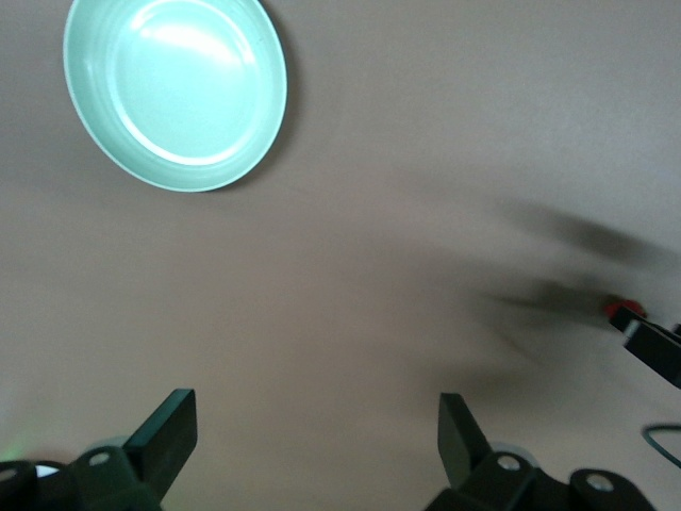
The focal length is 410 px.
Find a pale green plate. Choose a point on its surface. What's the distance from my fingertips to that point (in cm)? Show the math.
Where the fingertips would meet: at (317, 416), depth ≈ 16.4 cm
Pale green plate: at (176, 92), depth ≈ 38.4 cm
Forward = object depth - fingertip depth = 38.4 - 16.4 = 22.0 cm
Right of the fingertips ≈ -14.7 cm
Down from the fingertips ≈ -22.0 cm
Distance = √(forward² + right² + down²) = √(22.0² + (-14.7)² + (-22.0)²) = 34.4 cm
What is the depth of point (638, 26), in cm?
35.5
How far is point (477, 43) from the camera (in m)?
0.364
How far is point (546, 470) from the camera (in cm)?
54.2
